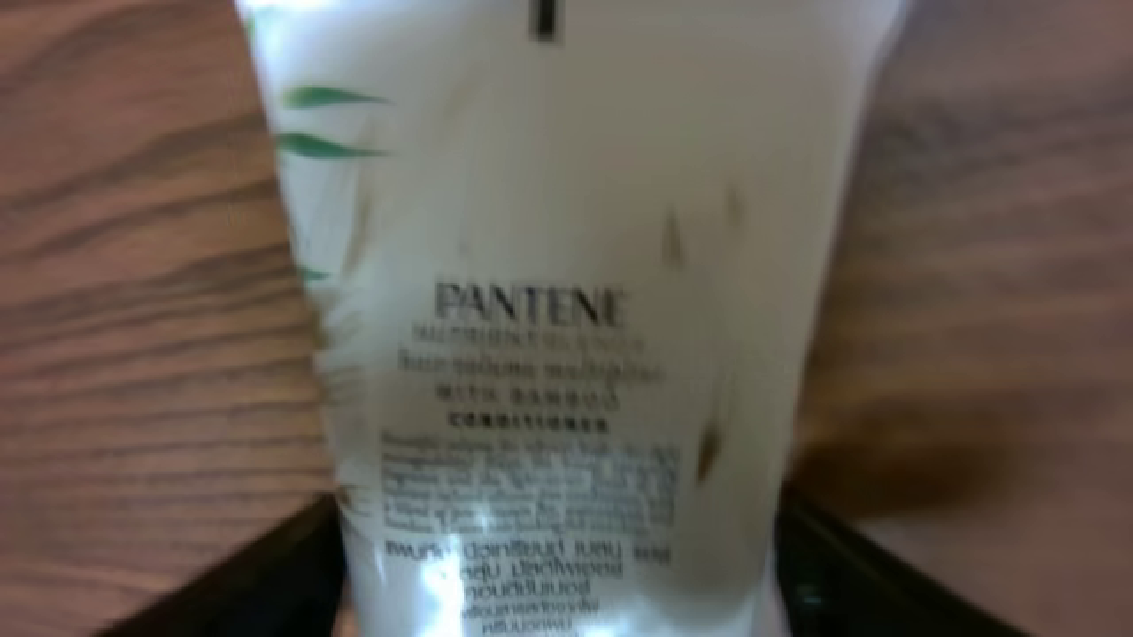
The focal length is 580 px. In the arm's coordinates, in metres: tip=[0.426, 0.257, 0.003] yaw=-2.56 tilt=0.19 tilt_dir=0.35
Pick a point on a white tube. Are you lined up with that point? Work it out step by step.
White tube: pixel (563, 161)
Spot straight below the gripper: (560, 526)
Gap right in the picture ≈ 0.002 m
Gap up in the picture ≈ 0.059 m
Picture right, in the arm's axes = (cos(yaw), sin(yaw)) = (cos(-2.56), sin(-2.56)) = (-0.836, -0.549)
Picture up, in the arm's axes = (-sin(yaw), cos(yaw)) = (0.549, -0.836)
Move = gap right × picture right + gap up × picture up = 0.002 × (-0.836, -0.549) + 0.059 × (0.549, -0.836) = (0.031, -0.050) m
Target = tip + move = (0.426, 0.257) + (0.031, -0.050) = (0.457, 0.207) m
Length of the move = √(0.031² + (-0.050)²) = 0.059 m
Lined up (within 0.02 m)? 0.059 ≥ 0.02, so no
